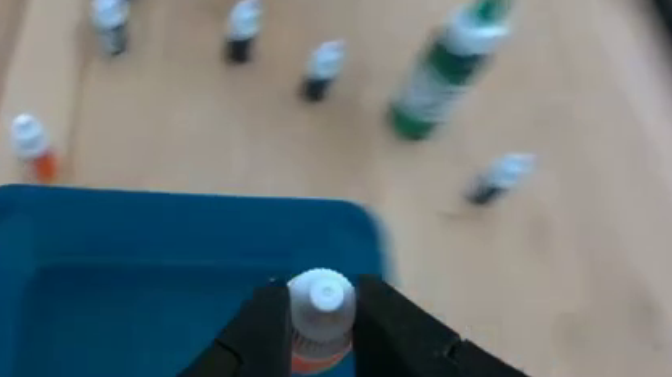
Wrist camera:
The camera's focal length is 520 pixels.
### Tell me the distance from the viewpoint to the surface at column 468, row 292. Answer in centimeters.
The surface at column 468, row 292 sits about 33.6cm away.

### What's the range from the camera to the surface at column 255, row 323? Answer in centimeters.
That's 7.8cm.

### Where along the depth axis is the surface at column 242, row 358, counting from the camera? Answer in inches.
Approximately 2.6in.

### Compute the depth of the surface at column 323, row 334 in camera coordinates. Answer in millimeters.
The surface at column 323, row 334 sits about 94mm away.

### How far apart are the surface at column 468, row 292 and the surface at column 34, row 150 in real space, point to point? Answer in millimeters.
Around 266mm.

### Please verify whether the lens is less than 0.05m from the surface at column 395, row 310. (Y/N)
N

